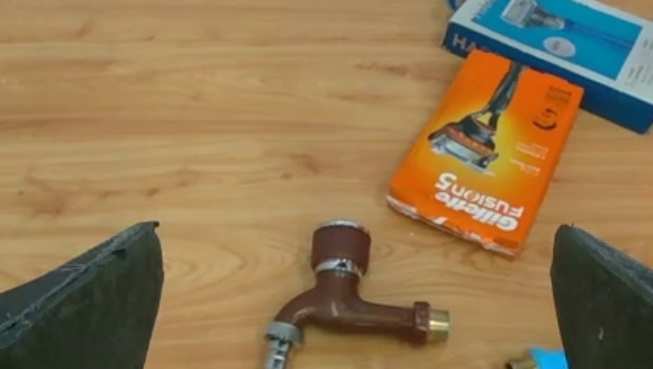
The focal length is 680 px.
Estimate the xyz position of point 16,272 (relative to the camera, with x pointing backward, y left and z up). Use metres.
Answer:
(-0.447, 0.199, -0.057)

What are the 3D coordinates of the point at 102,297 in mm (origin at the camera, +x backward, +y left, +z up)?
(-117, 38, -19)

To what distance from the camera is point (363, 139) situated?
53.1 centimetres

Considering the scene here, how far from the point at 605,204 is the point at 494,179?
3.62 inches

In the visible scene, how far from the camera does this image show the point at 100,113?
540 mm

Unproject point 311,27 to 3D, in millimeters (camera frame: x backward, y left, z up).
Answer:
(-618, 13, 145)

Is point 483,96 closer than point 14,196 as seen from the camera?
No

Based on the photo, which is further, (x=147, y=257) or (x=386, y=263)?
(x=386, y=263)

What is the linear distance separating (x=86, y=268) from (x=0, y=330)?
2.6 cm

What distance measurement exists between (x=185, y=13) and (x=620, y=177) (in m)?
0.406

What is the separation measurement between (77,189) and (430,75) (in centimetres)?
29.9

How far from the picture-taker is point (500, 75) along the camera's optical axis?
549 millimetres

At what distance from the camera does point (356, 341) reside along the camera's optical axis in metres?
0.423

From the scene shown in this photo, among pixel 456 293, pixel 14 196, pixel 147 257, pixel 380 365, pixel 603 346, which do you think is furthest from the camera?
pixel 14 196

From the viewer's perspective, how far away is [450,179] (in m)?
0.482

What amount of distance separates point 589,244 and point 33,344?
0.323 ft

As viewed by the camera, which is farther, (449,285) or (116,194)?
(116,194)

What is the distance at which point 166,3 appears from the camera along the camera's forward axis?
633mm

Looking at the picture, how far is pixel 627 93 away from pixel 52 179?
17.54 inches

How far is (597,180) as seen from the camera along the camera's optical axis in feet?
1.676

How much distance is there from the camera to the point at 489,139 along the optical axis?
1.656 ft

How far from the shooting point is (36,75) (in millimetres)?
564

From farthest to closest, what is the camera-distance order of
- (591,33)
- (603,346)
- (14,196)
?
1. (591,33)
2. (14,196)
3. (603,346)
